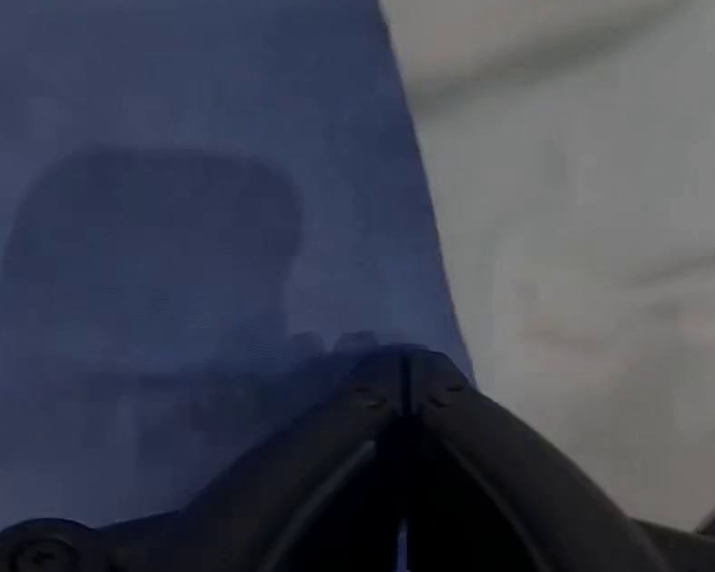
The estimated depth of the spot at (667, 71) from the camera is 175 millimeters.
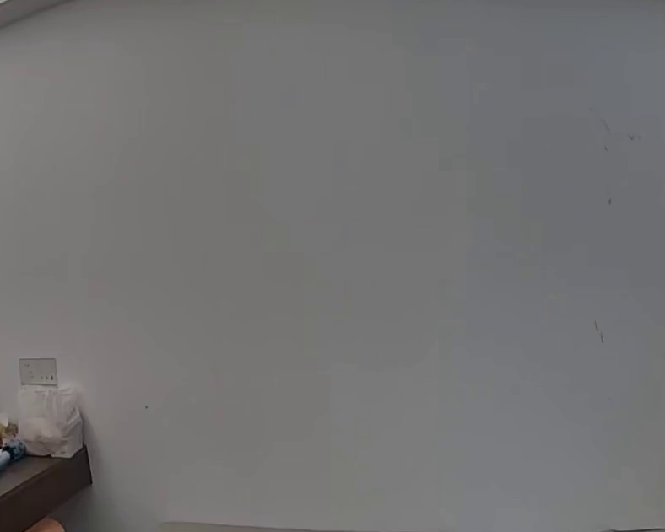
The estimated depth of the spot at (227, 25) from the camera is 1437 millimeters.
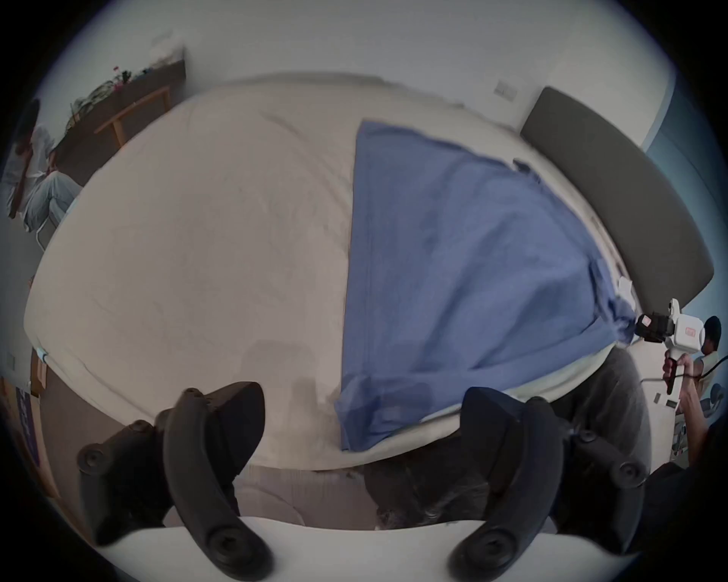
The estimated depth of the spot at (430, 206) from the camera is 247 millimeters.
